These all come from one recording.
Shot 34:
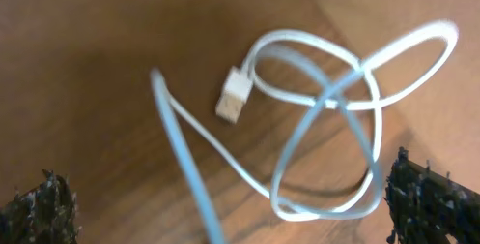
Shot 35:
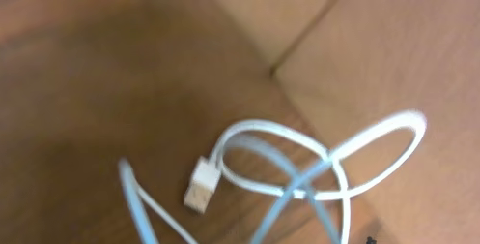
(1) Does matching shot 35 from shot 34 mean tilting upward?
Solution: yes
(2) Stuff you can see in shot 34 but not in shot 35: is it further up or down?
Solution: down
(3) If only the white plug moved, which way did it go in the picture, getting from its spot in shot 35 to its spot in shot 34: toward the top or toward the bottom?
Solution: toward the top
